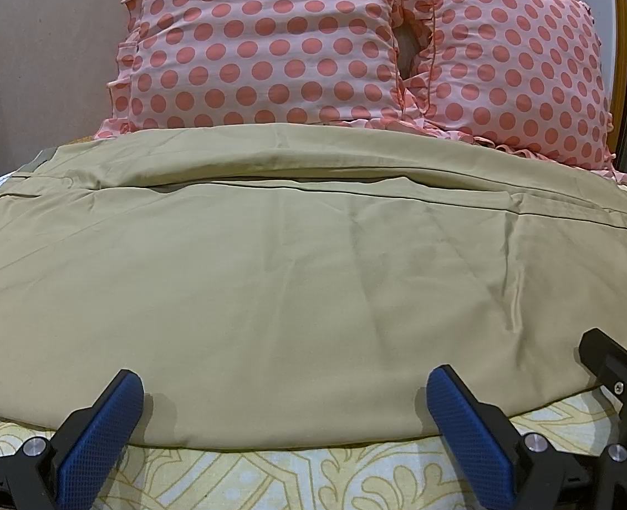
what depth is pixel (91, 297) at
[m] Its depth is about 0.148 m.
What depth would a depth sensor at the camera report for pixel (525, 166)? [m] Around 0.314 m.
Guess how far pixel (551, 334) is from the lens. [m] I'd say 0.136 m.
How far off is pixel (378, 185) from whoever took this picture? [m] Close to 0.270 m.
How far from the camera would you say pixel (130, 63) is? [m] I'd estimate 0.461 m.
